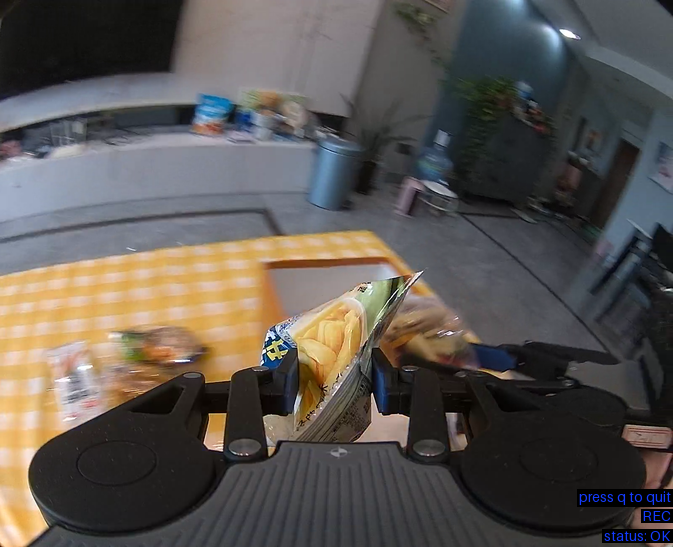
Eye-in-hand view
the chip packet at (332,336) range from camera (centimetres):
14
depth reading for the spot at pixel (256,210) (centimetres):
158
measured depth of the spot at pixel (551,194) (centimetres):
369
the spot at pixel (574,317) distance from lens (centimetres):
160
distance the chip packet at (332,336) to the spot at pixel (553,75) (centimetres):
411
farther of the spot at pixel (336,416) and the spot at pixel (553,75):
spot at pixel (553,75)
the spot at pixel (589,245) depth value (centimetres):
320
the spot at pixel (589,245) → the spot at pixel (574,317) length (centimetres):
255
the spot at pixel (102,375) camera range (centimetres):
32
